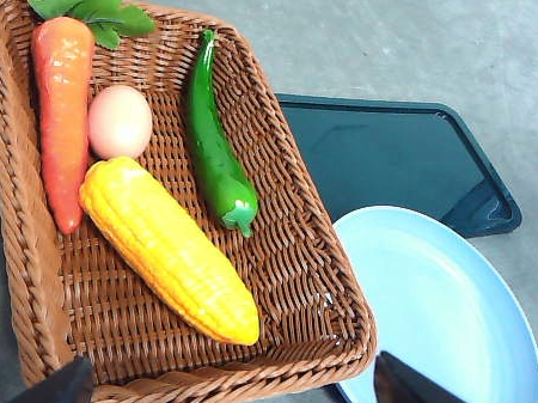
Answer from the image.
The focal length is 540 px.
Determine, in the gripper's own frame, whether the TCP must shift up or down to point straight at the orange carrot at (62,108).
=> up
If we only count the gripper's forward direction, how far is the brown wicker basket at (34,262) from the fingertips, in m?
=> ~0.13 m
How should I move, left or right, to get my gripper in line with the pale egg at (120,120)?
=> left
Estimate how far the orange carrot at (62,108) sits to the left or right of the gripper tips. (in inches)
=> left 4 in
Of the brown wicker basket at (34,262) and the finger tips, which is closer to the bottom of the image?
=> the finger tips
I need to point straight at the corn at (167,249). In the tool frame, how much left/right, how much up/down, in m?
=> left 0.04 m, then down 0.04 m
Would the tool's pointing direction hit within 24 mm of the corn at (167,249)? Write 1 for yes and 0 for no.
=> 0
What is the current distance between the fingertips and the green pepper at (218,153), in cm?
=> ~28 cm
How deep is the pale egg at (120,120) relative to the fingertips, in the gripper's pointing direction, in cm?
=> ~25 cm
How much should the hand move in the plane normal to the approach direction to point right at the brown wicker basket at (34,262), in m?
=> left 0.10 m, then down 0.03 m
